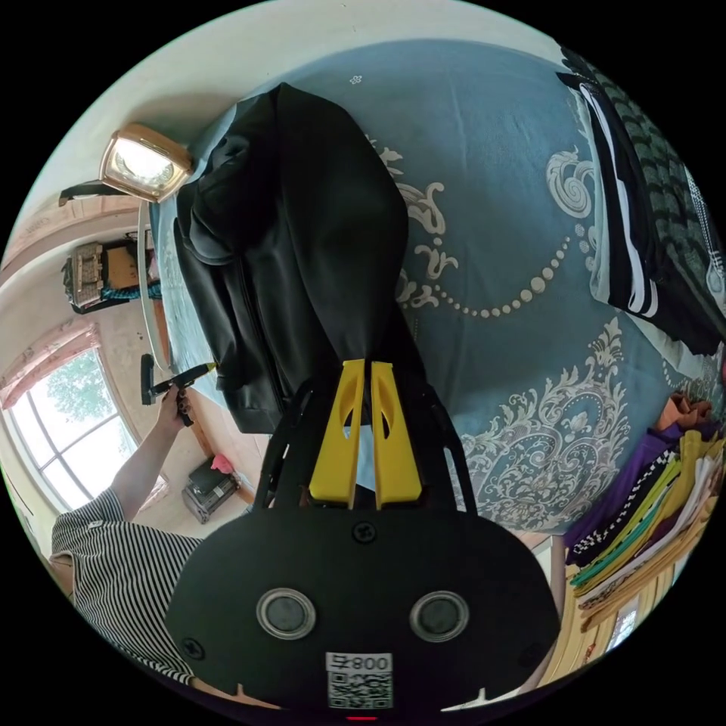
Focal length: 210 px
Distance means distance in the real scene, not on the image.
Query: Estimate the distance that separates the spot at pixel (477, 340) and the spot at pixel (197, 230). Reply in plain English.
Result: Just about 41.7 cm.
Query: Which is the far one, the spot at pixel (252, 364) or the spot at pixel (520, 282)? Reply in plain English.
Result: The spot at pixel (252, 364) is further away.
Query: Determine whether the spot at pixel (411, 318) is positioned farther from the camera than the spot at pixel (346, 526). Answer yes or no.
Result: Yes
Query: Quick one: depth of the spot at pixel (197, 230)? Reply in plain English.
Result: The camera is 21.2 cm from the spot at pixel (197, 230).
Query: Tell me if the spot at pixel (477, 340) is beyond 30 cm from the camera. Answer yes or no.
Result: No
